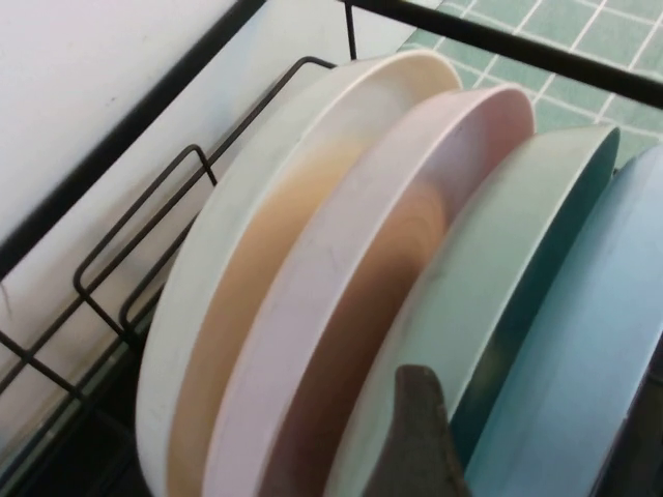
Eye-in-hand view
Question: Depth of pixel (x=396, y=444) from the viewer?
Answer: Roughly 9 centimetres.

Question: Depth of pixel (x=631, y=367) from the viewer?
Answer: Roughly 12 centimetres.

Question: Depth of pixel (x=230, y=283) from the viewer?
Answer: Roughly 15 centimetres.

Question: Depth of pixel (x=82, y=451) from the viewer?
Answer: Roughly 35 centimetres.

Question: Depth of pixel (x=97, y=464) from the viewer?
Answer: Roughly 35 centimetres.

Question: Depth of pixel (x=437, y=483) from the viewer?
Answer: Roughly 8 centimetres.

